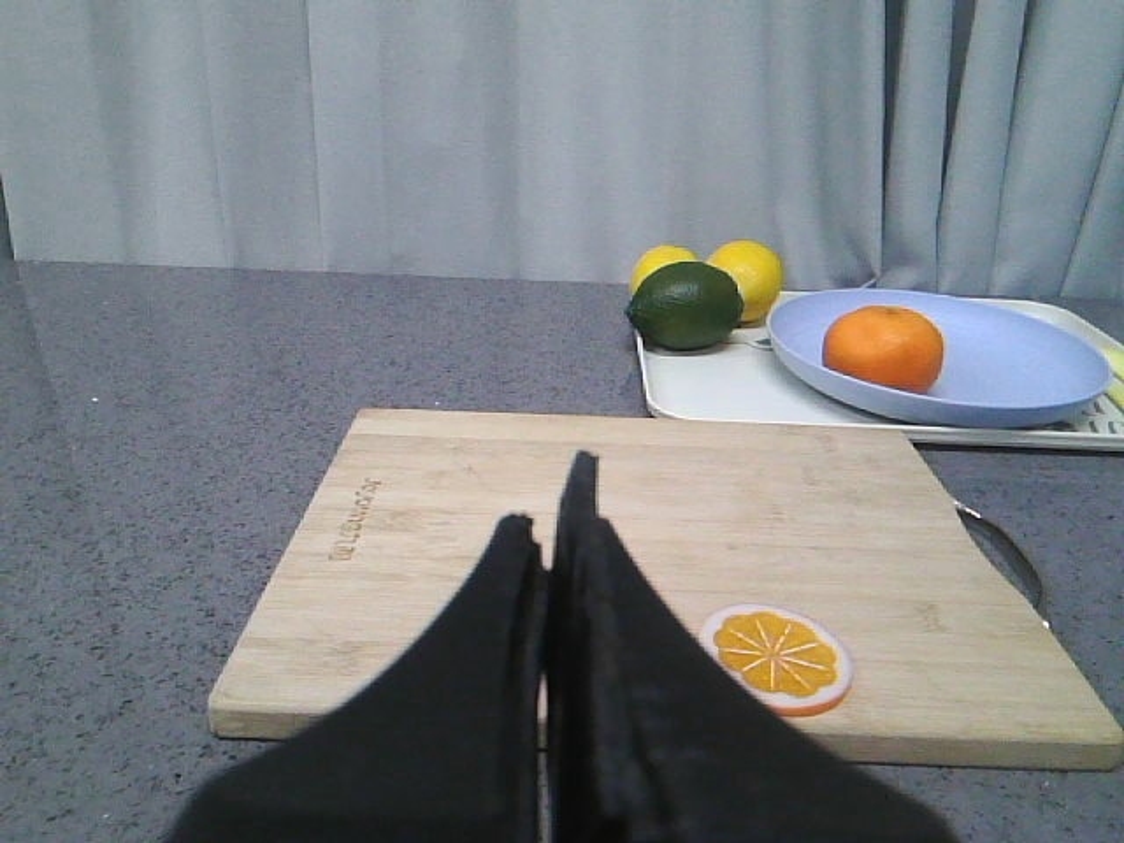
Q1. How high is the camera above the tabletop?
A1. approx. 25.3 cm

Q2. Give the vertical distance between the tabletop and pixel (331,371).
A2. approx. 0.0 cm

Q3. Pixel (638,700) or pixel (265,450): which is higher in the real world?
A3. pixel (638,700)

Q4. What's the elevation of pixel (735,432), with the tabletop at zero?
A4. approx. 1.7 cm

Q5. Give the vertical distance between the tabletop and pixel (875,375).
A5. approx. 3.4 cm

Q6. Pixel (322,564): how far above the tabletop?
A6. approx. 1.7 cm

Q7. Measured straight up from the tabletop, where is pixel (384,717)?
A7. approx. 20.0 cm

